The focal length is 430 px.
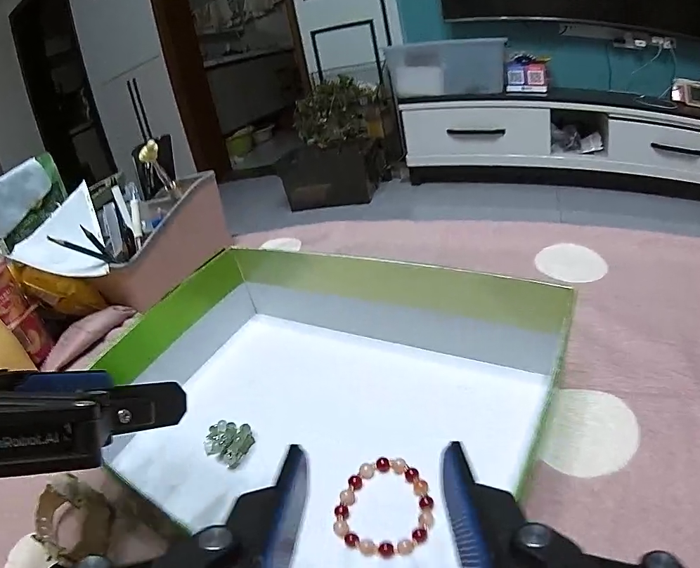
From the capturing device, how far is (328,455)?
0.816 feet

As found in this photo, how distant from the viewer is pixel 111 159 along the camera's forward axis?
2841 mm

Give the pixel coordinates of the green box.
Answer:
(532, 444)

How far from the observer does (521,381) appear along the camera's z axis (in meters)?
0.265

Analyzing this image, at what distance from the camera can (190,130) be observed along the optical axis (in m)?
2.520

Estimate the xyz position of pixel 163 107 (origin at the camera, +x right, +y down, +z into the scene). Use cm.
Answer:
(-119.8, -117.1, 244.5)

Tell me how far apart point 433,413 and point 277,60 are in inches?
154.79

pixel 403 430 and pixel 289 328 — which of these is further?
pixel 289 328

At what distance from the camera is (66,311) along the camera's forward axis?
0.453m

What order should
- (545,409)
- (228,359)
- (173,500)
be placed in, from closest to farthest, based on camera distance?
(545,409)
(173,500)
(228,359)

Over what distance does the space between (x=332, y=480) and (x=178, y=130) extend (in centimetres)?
277.4

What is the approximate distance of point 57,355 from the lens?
404 millimetres

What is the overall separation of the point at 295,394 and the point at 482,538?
0.788 ft

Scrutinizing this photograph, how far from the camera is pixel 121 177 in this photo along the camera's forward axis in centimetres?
57.9

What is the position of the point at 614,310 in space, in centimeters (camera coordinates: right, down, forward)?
(21.7, 1.6, 30.8)

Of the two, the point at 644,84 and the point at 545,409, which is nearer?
the point at 545,409

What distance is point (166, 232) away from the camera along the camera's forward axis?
47.1cm

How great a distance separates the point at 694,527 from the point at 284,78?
13.397ft
